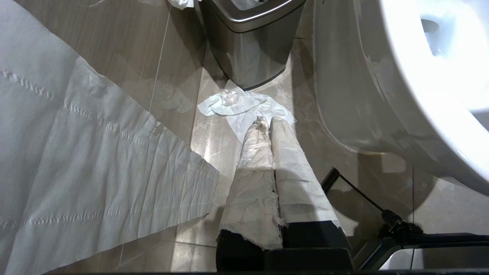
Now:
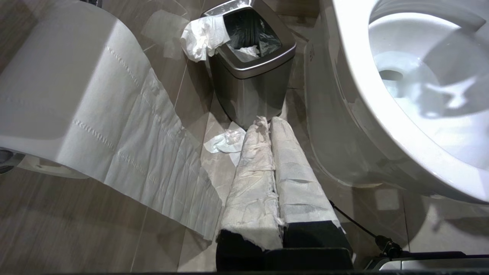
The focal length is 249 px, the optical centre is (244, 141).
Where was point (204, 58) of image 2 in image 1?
[191, 4]
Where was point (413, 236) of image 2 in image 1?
[419, 205]
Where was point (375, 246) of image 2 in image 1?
[380, 218]
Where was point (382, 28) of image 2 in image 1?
out of view
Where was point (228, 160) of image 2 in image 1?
[225, 124]
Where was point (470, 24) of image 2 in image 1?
out of view
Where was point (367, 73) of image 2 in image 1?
[409, 33]
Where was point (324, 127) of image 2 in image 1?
[335, 89]
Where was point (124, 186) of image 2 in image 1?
[56, 259]
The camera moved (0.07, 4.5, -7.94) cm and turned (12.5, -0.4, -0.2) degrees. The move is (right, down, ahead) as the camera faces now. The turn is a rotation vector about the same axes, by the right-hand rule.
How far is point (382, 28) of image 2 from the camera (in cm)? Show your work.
In image 1: out of view, so can't triangulate
Depth ≈ 51.8 cm
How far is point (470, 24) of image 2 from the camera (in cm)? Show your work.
In image 1: out of view, so can't triangulate
Depth ≈ 47.8 cm
